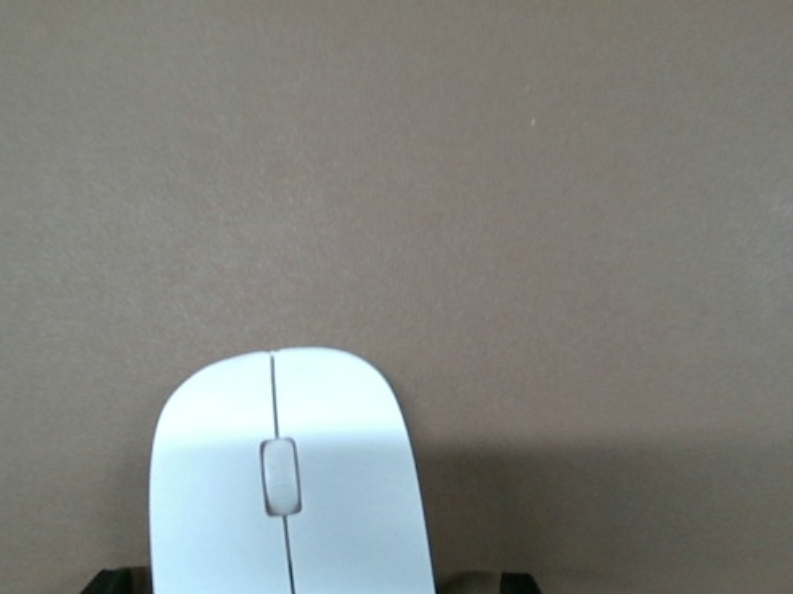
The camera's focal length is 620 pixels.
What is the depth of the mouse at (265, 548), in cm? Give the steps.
Actual span ≈ 5.7 cm
Edge pixels: (152, 560), (425, 533)
Span in the image = √((425 − 152)² + (560 − 533)²) = 274 px
Depth = focal length × actual span ÷ span in the image = 620 × 5.7 ÷ 274 = 12.9 cm
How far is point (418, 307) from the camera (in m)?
0.152
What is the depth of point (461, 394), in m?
0.152
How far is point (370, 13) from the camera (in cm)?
15.5
